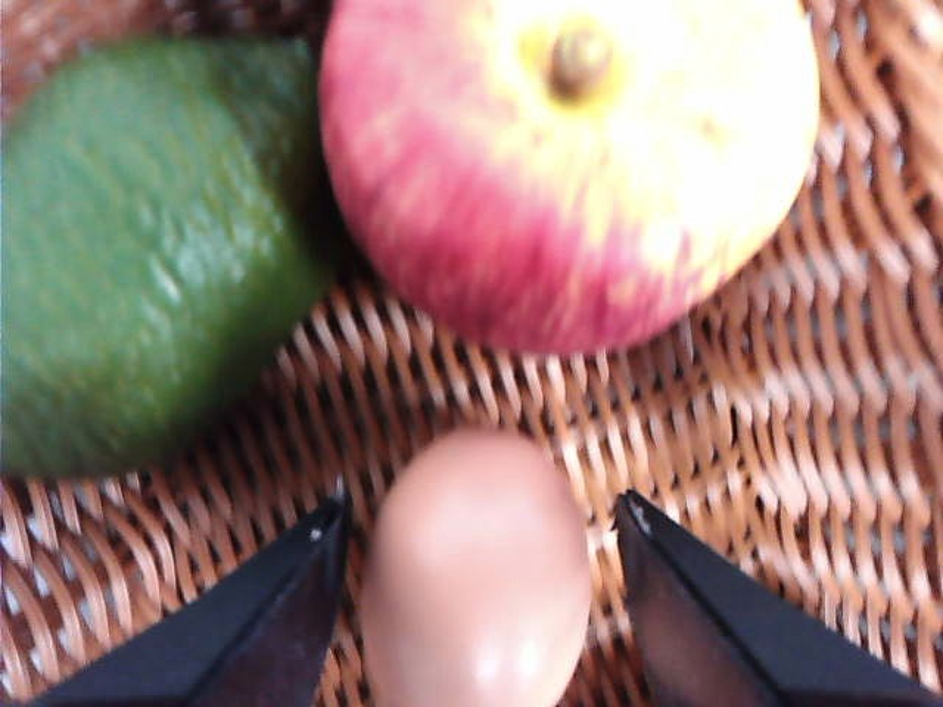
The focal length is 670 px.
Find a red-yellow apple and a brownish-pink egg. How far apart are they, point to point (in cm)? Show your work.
Red-yellow apple: at (566, 155), depth ≈ 7.7 cm
Brownish-pink egg: at (476, 575), depth ≈ 11.1 cm
Offset in the image plane ≈ 6.1 cm
Depth offset = 11.1 − 7.7 = 3.4 cm
Total distance = √(offset in the image plane² + depth offset²) = √(6.1² + 3.4²) = 7.0 cm
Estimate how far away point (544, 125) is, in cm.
7.7
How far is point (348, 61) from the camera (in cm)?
7.9
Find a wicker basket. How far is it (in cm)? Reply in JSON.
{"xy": [766, 427], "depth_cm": 14.1}
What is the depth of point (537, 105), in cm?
7.7
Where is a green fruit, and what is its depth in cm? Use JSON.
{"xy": [134, 252], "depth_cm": 9.3}
